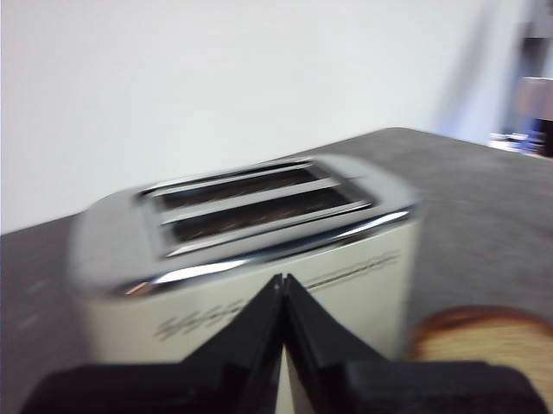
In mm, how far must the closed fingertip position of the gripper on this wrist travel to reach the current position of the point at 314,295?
141

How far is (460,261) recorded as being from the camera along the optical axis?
0.531 meters

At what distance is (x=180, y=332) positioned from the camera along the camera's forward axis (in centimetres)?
23.0

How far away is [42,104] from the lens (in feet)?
2.039

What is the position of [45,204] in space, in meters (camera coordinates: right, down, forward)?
(-0.406, -0.005, 0.674)

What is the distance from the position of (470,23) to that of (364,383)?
1258 millimetres

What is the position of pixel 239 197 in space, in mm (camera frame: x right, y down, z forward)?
(-34, -8, 306)

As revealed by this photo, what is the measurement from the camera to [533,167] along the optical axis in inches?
32.41

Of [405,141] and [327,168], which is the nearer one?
[327,168]

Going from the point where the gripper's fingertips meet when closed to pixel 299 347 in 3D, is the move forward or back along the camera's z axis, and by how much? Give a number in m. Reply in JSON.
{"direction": "back", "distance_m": 0.032}

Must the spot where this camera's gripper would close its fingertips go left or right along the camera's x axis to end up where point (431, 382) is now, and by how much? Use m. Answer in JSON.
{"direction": "right", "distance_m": 0.019}

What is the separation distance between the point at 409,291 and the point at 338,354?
16.91 inches

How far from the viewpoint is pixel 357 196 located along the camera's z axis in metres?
0.301

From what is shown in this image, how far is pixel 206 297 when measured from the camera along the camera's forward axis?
0.226 meters

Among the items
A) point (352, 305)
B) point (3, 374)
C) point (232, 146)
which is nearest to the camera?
point (352, 305)

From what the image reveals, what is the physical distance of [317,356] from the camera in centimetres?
8.0

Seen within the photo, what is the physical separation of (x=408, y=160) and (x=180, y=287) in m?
0.764

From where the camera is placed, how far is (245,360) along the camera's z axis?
0.079 metres

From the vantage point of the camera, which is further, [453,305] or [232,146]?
[232,146]

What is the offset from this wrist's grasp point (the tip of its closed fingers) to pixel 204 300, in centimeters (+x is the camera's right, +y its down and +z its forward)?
(-4.6, 2.4, 10.3)

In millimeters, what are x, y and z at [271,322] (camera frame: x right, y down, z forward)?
(-3, 28, 96)

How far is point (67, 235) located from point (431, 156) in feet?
2.479

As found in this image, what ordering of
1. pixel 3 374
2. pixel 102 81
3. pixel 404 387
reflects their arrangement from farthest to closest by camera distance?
1. pixel 102 81
2. pixel 3 374
3. pixel 404 387

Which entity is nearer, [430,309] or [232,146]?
[430,309]

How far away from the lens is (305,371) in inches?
3.35

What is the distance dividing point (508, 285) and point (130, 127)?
0.638 meters

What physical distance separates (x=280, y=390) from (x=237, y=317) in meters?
0.215
